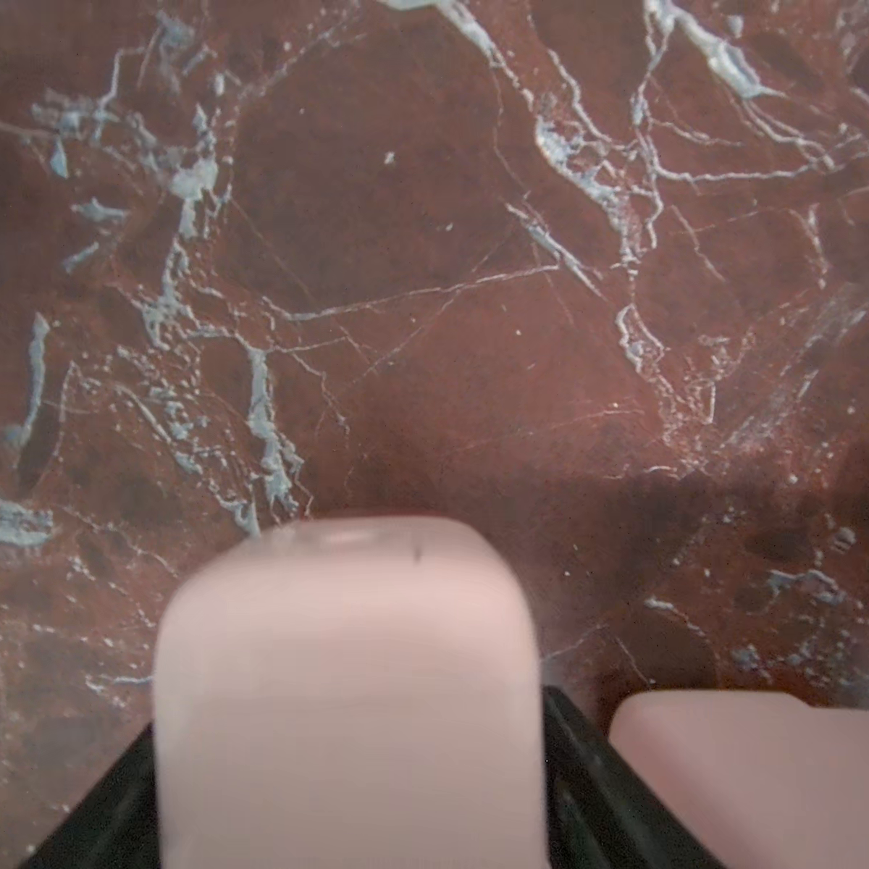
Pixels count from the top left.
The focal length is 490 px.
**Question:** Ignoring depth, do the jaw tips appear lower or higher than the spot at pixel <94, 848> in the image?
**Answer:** Higher.

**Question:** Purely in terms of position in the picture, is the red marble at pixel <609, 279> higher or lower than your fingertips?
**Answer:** Higher.

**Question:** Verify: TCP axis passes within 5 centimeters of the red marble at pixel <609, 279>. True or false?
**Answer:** False.

